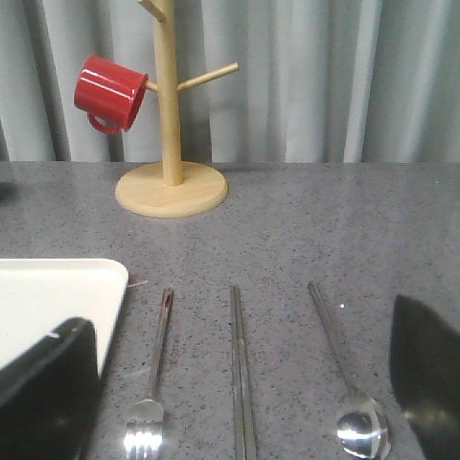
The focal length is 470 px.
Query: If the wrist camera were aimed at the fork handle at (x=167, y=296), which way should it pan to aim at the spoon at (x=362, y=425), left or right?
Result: right
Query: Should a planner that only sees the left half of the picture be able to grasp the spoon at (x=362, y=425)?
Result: no
